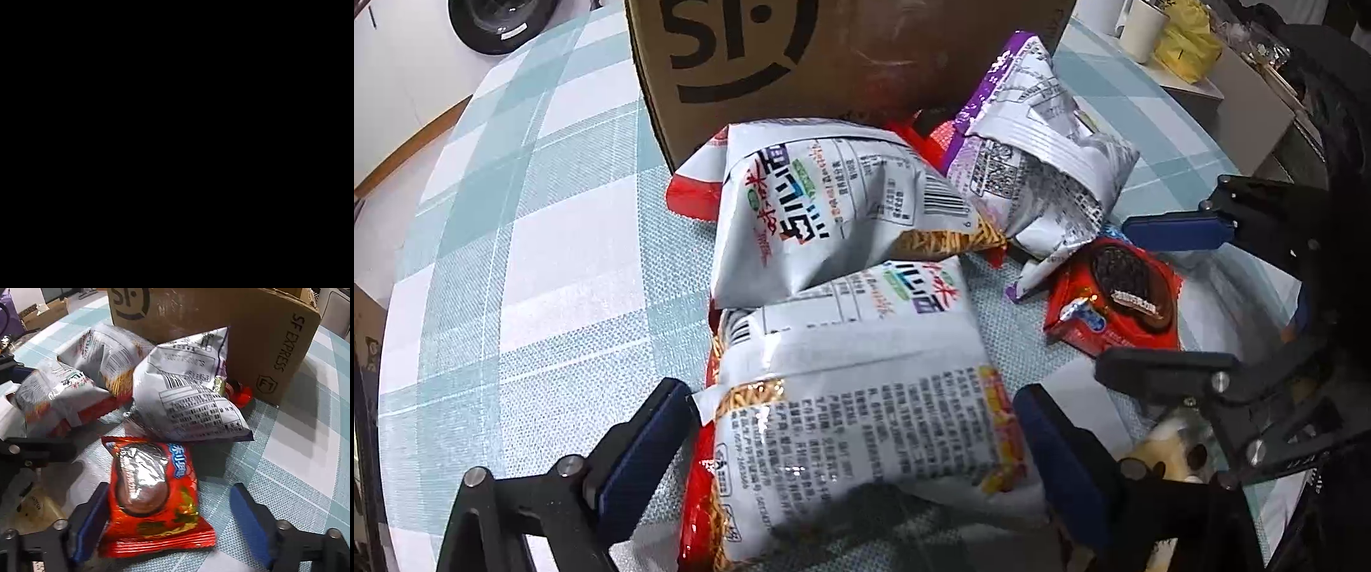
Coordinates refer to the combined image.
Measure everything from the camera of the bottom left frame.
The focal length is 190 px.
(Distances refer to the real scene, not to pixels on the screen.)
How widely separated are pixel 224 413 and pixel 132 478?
5.6cm

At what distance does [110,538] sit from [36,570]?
5.7 centimetres

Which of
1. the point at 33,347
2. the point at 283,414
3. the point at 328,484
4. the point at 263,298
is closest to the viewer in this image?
the point at 263,298

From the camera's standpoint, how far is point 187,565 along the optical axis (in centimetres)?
9.3

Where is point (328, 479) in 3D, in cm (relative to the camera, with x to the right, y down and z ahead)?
(12.6, 3.9, 11.9)

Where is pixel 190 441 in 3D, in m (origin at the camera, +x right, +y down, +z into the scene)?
(0.008, 0.006, 0.104)

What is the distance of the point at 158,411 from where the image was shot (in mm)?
96

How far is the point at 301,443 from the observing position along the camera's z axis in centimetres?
13.7

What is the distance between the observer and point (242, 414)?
6.01 inches

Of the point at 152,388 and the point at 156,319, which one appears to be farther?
the point at 156,319

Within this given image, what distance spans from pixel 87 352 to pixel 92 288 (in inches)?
102.26

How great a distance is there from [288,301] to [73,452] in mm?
176

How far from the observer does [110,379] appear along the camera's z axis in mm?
129

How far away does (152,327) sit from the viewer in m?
0.165

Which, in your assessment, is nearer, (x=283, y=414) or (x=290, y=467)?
(x=290, y=467)

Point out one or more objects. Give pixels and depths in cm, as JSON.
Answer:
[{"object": "red cookie packet", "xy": [152, 496], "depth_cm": 9.2}, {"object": "pale packet", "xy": [36, 509], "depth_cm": 9.3}]

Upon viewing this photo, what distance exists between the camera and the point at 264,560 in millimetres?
59

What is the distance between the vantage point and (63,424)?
4.87 inches
